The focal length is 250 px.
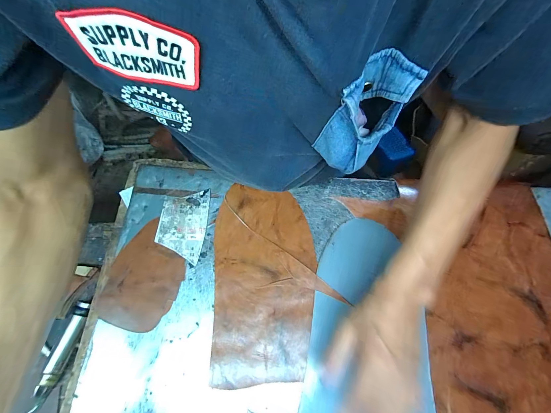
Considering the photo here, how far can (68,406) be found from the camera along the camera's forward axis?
12.54 inches

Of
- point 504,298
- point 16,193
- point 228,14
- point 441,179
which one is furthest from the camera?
point 504,298

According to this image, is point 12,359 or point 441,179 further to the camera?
point 441,179

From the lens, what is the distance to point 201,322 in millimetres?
356

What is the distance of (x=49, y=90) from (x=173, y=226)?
233 millimetres

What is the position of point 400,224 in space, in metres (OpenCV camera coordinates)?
(0.197, 0.029, 0.401)

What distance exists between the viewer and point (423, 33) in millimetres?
173

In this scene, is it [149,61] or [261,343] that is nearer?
[149,61]

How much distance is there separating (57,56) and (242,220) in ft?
0.92

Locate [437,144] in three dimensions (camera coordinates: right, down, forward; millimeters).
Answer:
(191, -73, 300)

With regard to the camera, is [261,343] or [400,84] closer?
[400,84]

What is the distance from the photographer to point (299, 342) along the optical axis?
1.125ft

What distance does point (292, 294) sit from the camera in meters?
0.37

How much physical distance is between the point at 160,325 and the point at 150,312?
0.90 inches

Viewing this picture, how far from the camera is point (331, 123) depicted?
0.23 m

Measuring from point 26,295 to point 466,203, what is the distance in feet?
1.39

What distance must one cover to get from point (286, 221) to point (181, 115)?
24.0cm

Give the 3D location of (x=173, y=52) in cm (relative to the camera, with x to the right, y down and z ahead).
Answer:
(-6.6, -10.1, 16.6)

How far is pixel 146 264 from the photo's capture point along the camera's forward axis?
14.96 inches

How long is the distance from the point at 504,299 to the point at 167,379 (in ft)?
1.56

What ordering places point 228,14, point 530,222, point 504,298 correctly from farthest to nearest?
point 530,222 → point 504,298 → point 228,14

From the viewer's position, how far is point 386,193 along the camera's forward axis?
1.406 feet

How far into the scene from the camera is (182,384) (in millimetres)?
329
